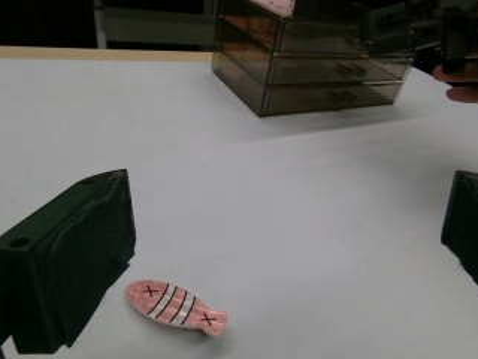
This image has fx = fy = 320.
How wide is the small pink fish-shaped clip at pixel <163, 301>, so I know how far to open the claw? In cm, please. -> around 2 centimeters
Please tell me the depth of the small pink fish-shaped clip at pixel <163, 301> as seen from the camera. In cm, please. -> around 16 centimeters
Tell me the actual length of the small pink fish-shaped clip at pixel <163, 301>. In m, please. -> around 0.05 meters
